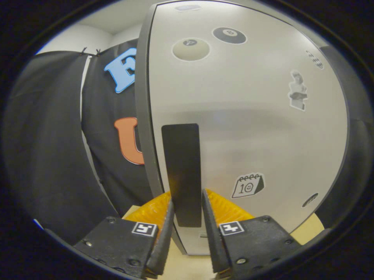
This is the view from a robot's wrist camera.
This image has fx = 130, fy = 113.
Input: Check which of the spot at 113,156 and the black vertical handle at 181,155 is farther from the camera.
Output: The spot at 113,156
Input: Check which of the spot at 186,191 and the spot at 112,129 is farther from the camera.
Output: The spot at 112,129
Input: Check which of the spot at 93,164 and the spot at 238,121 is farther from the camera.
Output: The spot at 93,164
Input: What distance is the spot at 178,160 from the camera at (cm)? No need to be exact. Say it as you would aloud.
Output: Eleven centimetres
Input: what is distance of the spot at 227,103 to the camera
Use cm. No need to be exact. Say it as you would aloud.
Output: Twelve centimetres
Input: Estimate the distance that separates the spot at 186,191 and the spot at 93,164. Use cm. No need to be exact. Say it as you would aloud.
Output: Ninety-nine centimetres
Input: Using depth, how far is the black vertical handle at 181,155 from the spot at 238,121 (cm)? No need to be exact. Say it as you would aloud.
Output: Eight centimetres
